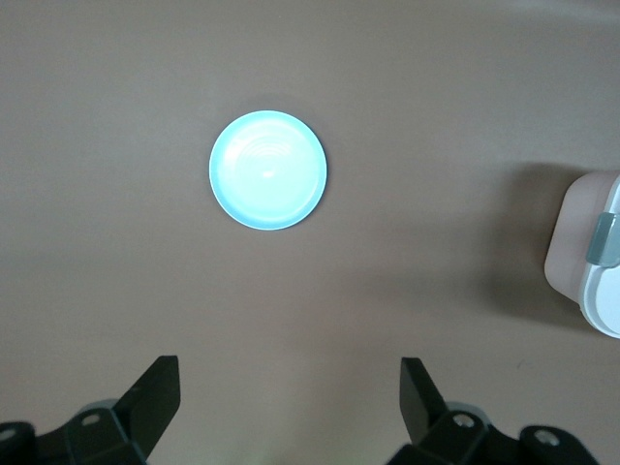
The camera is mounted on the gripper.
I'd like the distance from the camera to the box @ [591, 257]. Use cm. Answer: 45.9 centimeters
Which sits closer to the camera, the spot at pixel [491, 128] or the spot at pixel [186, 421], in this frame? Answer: the spot at pixel [491, 128]
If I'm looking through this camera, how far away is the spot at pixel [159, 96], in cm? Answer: 59.4 centimeters
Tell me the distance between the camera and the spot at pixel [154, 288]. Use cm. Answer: 64.7 centimeters
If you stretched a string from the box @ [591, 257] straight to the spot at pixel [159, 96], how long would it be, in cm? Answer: 65.3 centimeters
